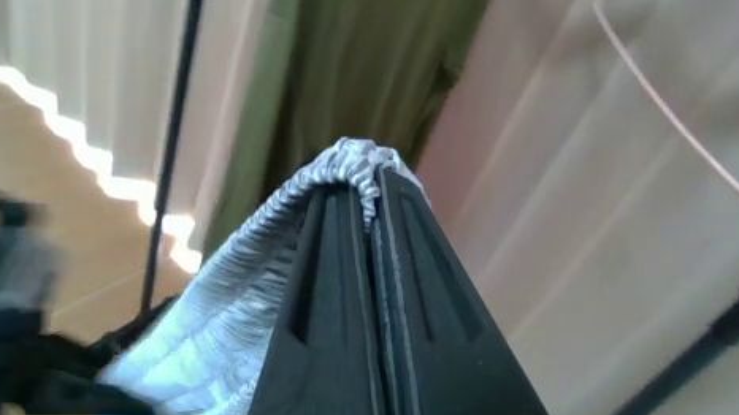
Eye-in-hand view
which is nearer, the spot at pixel x=153, y=97 or the spot at pixel x=289, y=62
Answer:
the spot at pixel x=289, y=62
closer to camera: the spot at pixel x=38, y=146 or the spot at pixel x=520, y=114?
Answer:
the spot at pixel x=520, y=114
The spot at pixel x=405, y=73 — depth? (in centimeters)
Answer:
about 64.7 centimeters
Along the viewing direction, how far away is the spot at pixel x=168, y=2? (in centimeters)
Answer:
about 97.3 centimeters
